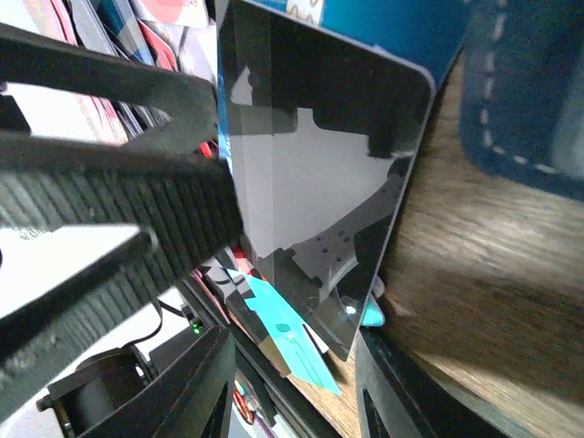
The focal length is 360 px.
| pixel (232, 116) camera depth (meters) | 0.091 |
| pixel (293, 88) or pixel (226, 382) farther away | pixel (226, 382) |
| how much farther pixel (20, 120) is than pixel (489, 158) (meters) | 0.060 |
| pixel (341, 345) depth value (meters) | 0.104 |
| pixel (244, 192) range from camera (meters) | 0.104 |
